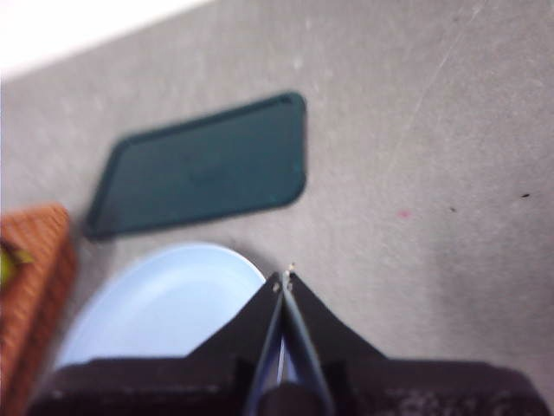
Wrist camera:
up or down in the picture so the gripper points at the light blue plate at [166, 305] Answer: down
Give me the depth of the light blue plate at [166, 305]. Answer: ~14.2 inches
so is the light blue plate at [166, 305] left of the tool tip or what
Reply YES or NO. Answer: YES
